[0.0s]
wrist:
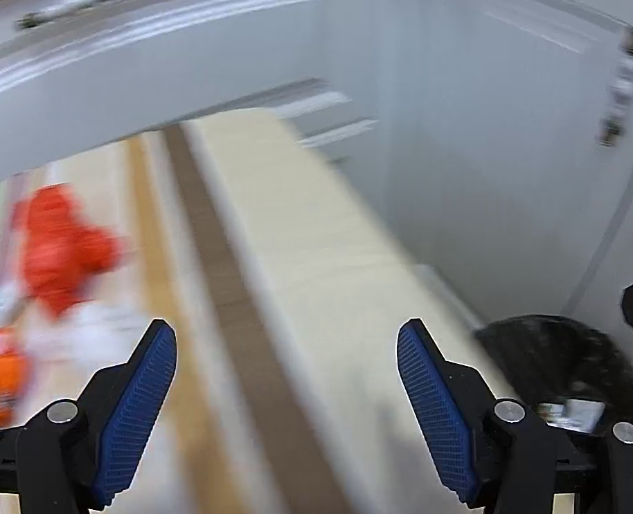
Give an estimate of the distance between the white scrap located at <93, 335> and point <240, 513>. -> roughly 9 centimeters
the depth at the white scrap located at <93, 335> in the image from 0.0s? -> Roughly 16 centimeters.
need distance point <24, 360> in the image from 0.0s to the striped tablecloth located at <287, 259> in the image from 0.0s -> It comes to 15 centimeters.
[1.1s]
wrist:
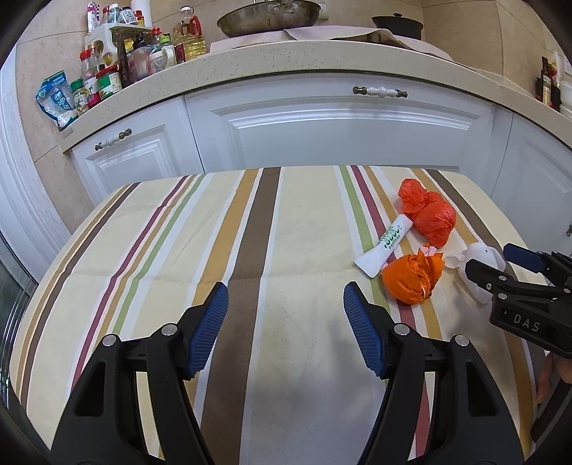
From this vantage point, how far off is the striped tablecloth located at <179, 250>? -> Somewhere near 23 centimeters.
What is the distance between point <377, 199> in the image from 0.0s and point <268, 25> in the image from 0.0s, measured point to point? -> Around 40 centimeters.
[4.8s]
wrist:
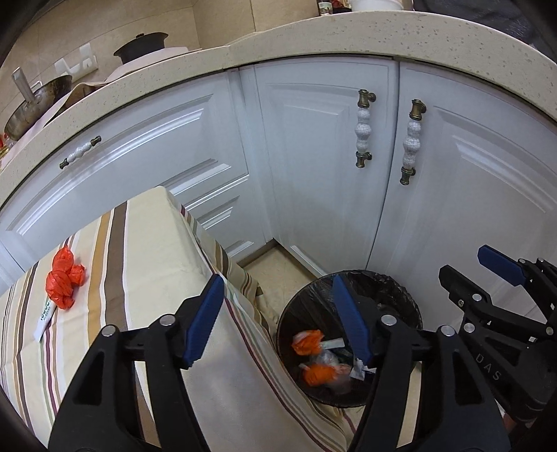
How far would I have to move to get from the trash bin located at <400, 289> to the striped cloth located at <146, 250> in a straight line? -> My estimate is 42 centimeters.
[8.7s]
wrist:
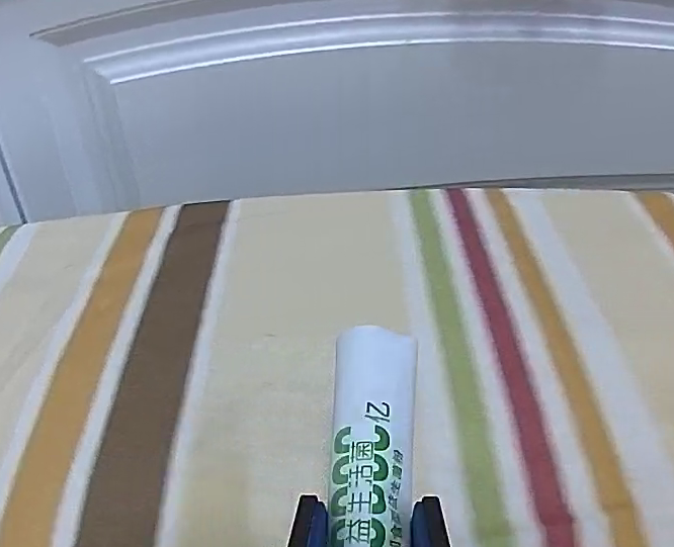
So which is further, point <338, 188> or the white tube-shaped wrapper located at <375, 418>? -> Point <338, 188> is further.
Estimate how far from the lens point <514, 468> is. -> I'd estimate 18 centimeters.
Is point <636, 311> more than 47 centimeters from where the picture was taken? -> no
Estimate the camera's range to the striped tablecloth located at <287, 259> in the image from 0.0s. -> It's 23 centimeters away.
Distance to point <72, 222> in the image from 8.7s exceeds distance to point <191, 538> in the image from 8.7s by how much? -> By about 17 centimeters.
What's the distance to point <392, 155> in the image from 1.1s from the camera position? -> 45 centimeters.
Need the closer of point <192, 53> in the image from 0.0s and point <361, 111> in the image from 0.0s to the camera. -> Point <192, 53> in the image from 0.0s, it seems.
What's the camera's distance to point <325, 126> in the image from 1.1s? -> Depth: 41 centimeters.
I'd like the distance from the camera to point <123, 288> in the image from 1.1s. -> Roughly 19 centimeters.
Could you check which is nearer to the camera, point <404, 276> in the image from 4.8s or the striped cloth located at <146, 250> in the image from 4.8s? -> It looks like the striped cloth located at <146, 250> in the image from 4.8s is nearer.
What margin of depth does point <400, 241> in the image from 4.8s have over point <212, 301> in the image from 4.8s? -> Around 24 centimeters, I think.
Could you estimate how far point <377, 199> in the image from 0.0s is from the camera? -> The depth is 78 centimeters.
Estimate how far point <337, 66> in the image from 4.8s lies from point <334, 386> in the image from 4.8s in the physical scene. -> Roughly 55 centimeters.
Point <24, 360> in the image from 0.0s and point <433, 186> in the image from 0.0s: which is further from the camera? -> Farther: point <433, 186> in the image from 0.0s
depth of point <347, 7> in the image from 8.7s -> Its depth is about 38 centimeters.
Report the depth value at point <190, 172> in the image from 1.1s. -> Its depth is about 45 centimeters.
